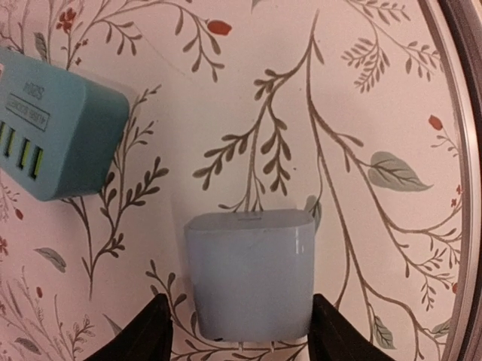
Q: If a vertical crop line were drawn between the teal power strip at (53,143) and the pale blue plug at (251,275), which side, right or left, should you keep to retain the teal power strip at (53,143)?
A: Left.
Q: Which has less clearance from the photo's top edge, the teal power strip at (53,143) or the pale blue plug at (251,275)?
A: The teal power strip.
Q: Is pulling the teal power strip at (53,143) to the right in the photo a way to move it away from the pale blue plug at (251,275)?
A: No.
